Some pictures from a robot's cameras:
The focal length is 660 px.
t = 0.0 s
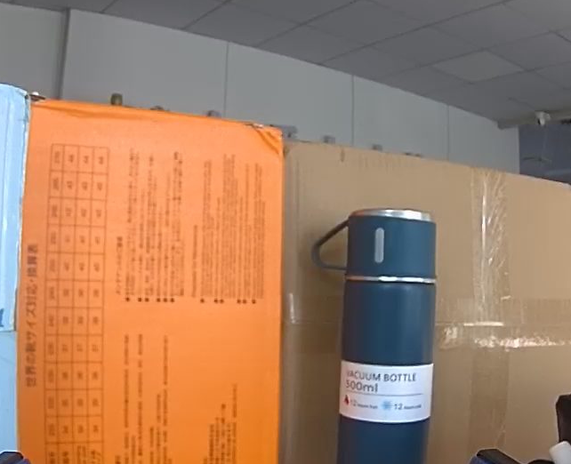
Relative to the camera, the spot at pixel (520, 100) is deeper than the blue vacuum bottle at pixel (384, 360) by 490.5 centimeters.
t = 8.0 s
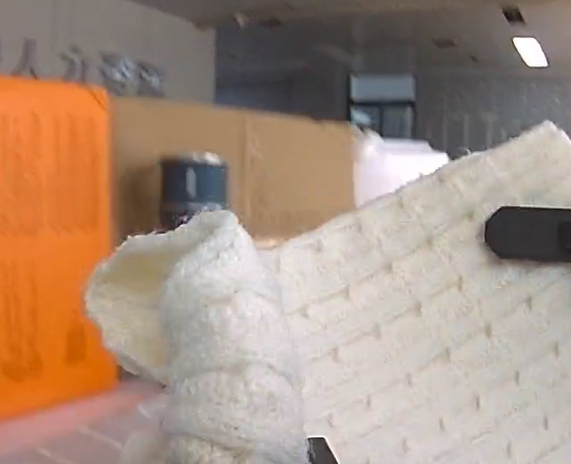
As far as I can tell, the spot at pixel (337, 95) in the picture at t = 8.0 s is 599.1 centimeters from the camera.
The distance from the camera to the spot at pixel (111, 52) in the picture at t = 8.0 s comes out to 518.8 centimeters.
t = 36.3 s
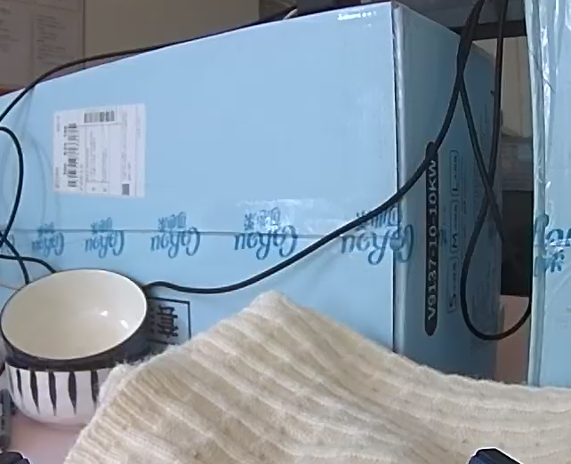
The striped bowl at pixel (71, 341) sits 45.6 centimeters from the camera.
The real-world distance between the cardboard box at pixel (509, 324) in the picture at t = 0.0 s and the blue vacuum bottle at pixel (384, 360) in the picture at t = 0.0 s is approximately 19.5 centimeters.
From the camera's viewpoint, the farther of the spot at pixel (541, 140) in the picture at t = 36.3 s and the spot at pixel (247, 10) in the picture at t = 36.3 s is the spot at pixel (247, 10) in the picture at t = 36.3 s.
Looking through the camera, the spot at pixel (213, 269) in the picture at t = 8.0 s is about 12.4 centimeters away.
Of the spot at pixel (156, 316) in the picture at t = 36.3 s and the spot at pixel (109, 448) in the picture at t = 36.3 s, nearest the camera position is the spot at pixel (109, 448) in the picture at t = 36.3 s.
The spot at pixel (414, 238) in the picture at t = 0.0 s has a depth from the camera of 44.3 centimeters.
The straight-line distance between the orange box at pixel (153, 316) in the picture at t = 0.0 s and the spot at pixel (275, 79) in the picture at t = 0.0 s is 433.7 centimeters.
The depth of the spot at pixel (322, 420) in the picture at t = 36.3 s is 27.0 centimeters.
